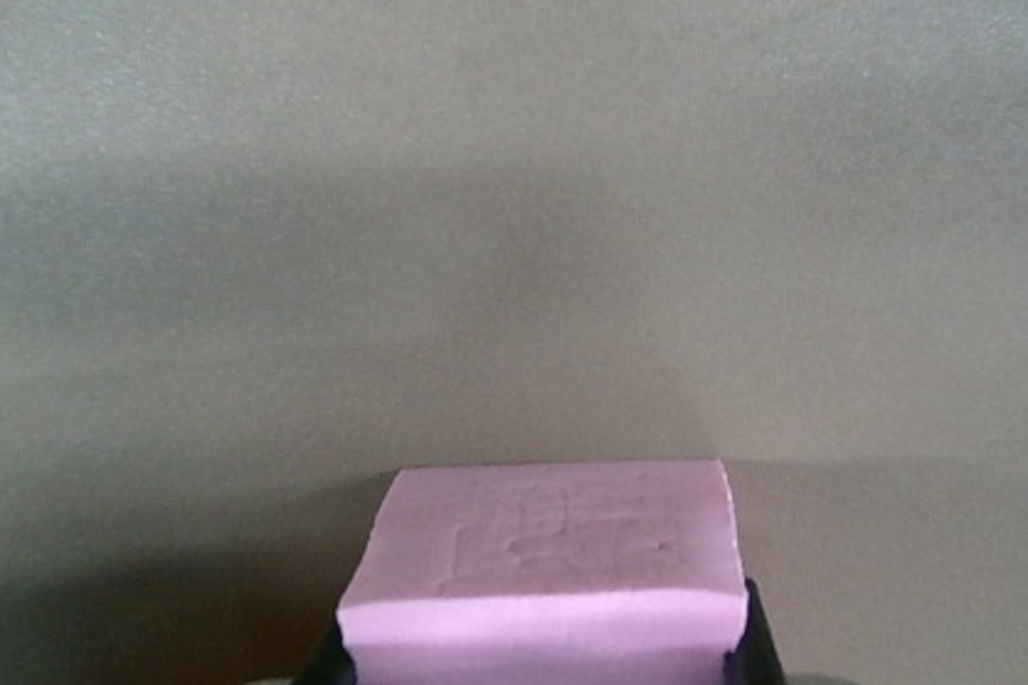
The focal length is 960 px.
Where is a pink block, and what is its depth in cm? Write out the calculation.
Location: (541, 617)
Opposite edges: (358, 664), (721, 664)
Size in pixels = 721 − 358 = 363 px
Actual size ≈ 5.0 cm
Distance = focal length × actual size ÷ size in pixels = 960 × 5.0 ÷ 363 = 13.2 cm
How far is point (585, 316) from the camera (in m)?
0.177
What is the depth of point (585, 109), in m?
0.171
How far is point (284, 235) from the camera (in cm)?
17.4
